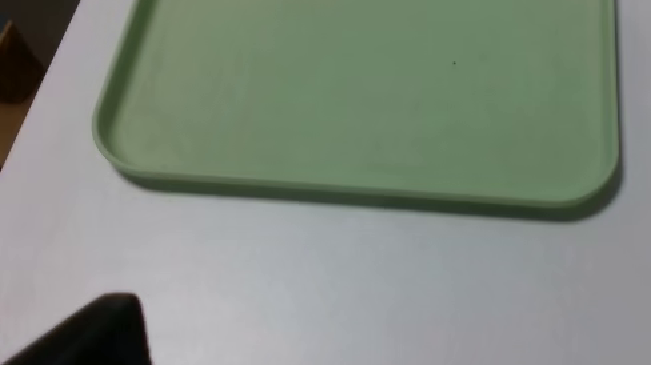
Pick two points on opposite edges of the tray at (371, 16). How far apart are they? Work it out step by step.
True span ~ 26.6 cm
Edges: (131, 14), (612, 14)
Span in pixels = 612 - 131 = 481 px
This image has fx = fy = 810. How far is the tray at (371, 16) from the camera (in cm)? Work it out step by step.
Distance from the camera = focal length * true span / span in pixels = 810 * 26.6 / 481 = 44.8 cm
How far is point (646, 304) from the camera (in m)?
0.367
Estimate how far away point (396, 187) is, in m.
0.397
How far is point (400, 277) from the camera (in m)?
0.375
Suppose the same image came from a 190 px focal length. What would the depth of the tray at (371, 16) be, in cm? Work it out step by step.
Distance from the camera = focal length * true span / span in pixels = 190 * 26.6 / 481 = 10.5 cm
